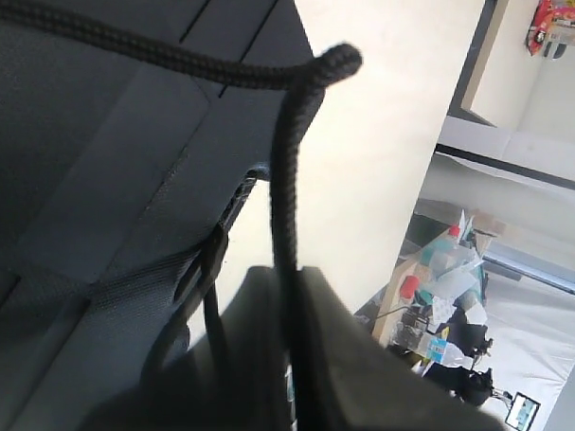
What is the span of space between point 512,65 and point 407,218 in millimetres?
760

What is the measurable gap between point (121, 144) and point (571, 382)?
14.570 ft

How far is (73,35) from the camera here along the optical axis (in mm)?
153

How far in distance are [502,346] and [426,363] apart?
9.694ft

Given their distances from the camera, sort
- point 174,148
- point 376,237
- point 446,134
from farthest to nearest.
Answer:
point 446,134 → point 376,237 → point 174,148

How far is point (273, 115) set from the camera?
274 mm

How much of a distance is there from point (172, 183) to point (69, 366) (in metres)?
0.090

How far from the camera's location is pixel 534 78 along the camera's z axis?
1992 mm

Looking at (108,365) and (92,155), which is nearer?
(92,155)

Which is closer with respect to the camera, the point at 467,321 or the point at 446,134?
the point at 446,134

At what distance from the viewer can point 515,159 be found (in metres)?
1.004

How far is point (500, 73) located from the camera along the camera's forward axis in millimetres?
1260

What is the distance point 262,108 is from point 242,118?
0.78 inches

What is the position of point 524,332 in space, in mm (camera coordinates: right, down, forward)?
(1988, 983, 3979)

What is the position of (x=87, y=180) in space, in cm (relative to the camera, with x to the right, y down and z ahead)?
(-7.6, -1.3, 17.8)

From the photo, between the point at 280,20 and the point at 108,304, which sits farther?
the point at 280,20

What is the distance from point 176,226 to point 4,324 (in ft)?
0.280

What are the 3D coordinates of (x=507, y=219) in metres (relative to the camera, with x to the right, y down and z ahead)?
(1.118, 0.018, 2.383)

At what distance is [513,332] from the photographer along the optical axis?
4021 mm

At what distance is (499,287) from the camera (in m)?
4.020

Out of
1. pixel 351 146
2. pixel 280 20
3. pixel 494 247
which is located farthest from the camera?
pixel 494 247

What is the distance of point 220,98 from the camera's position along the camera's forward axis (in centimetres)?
22.7

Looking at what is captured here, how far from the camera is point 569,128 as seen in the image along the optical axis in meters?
2.213
